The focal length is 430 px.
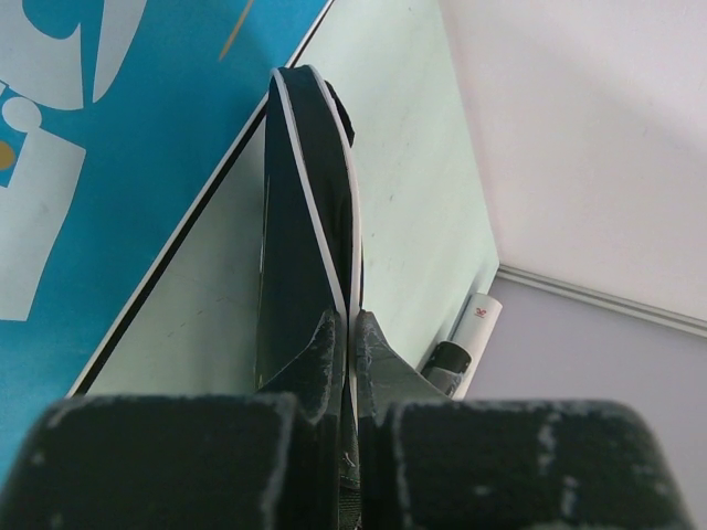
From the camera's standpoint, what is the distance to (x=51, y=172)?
187mm

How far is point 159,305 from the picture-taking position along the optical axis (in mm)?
285

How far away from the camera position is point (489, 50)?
50.6 cm

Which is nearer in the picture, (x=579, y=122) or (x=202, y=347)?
(x=202, y=347)

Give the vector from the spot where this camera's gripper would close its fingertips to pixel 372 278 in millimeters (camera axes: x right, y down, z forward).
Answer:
(20, -5, 372)

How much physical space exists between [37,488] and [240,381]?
0.361 m

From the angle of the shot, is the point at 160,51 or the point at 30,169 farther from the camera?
the point at 160,51

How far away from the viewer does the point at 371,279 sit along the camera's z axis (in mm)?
522

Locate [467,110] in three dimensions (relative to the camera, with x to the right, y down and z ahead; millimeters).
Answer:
(157, -223, 610)

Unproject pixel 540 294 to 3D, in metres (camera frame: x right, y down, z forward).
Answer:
(0.441, 0.063, 1.034)

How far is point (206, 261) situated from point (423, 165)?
0.333 meters

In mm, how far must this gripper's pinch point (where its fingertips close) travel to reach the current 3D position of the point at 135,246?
147

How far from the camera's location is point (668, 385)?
863mm

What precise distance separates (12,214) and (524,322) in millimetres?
1011

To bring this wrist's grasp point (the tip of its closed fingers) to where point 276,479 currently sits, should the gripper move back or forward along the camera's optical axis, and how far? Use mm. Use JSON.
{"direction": "back", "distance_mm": 117}

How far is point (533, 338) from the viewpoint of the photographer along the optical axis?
99.8 centimetres

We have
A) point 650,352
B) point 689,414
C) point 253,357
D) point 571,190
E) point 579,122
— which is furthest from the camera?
point 650,352

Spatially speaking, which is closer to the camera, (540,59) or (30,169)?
(30,169)

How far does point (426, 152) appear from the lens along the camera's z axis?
0.548 meters

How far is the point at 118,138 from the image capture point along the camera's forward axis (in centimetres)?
20.8

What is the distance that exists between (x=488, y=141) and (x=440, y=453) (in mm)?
683

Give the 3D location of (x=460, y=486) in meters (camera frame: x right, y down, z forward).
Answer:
(0.007, 0.016, 0.031)

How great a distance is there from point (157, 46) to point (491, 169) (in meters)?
0.599

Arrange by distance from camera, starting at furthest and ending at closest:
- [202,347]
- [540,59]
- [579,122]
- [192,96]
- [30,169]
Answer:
1. [579,122]
2. [540,59]
3. [202,347]
4. [192,96]
5. [30,169]

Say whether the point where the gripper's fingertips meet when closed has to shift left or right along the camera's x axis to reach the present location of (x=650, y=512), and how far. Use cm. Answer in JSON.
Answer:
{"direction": "right", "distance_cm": 2.2}

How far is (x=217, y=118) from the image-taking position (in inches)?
9.94

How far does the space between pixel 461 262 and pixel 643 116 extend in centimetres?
36.1
